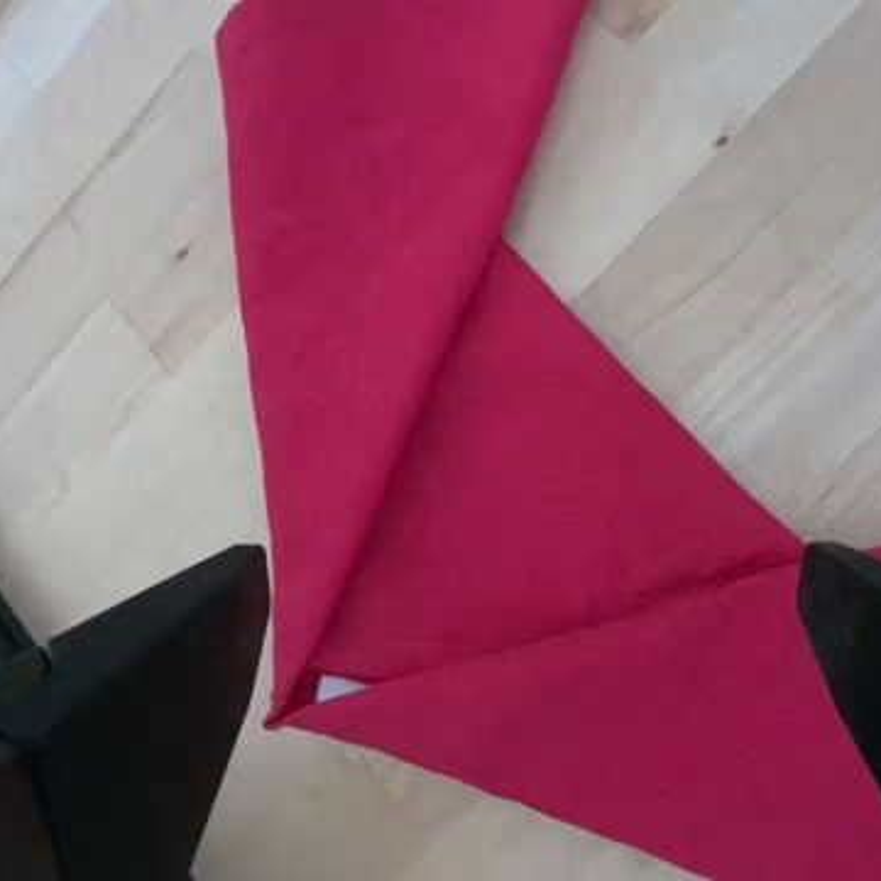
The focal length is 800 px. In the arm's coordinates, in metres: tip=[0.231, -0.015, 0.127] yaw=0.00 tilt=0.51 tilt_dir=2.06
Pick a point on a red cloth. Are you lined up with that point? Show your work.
Red cloth: pixel (537, 571)
Where the gripper would land: (619, 552)
Error right in the picture ≈ -0.026 m
Error up in the picture ≈ -0.006 m
Picture right, in the arm's axes = (cos(yaw), sin(yaw)) = (cos(0.00), sin(0.00)) = (1.000, 0.000)
Picture up, in the arm's axes = (-sin(yaw), cos(yaw)) = (0.000, 1.000)
Move = error right · picture right + error up · picture up = -0.026 · (1.000, 0.000) + (-0.006) · (0.000, 1.000) = (-0.026, -0.006) m
New position = tip + move = (0.231, -0.015) + (-0.026, -0.006) = (0.205, -0.021) m
Length of the move = √((-0.026)² + (-0.006)²) = 0.027 m
Lined up (within 0.02 m)? 0.027 ≥ 0.02, so no
